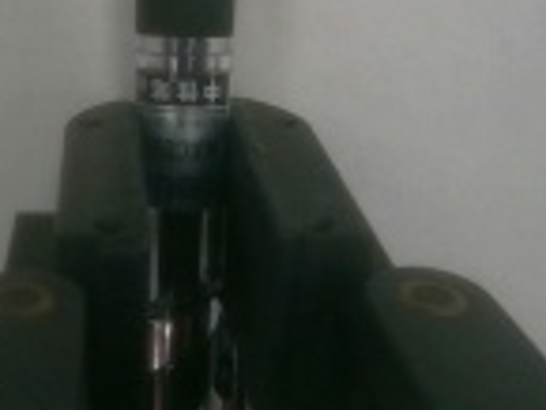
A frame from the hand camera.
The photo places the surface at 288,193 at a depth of 0.076 meters.
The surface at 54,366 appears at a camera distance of 0.060 meters.
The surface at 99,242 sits 0.068 meters from the camera.
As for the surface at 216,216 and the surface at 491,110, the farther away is the surface at 491,110.
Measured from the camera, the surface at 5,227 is 0.112 meters away.
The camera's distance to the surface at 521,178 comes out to 0.122 meters.
